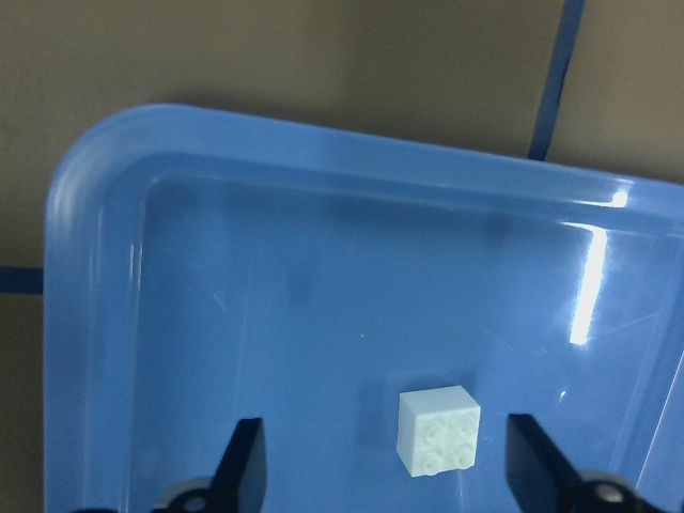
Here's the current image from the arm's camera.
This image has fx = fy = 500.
The photo places point (159, 280) at a depth of 190mm.
Of point (529, 230) and point (264, 232), the one in front from the camera's view is point (264, 232).
Point (459, 246) appears at a camera distance of 222mm.
Looking through the camera, point (267, 276) is about 202mm away.
From the lens, point (430, 281) is about 223mm away.
The distance from point (264, 232) to point (459, 246) is 87mm.
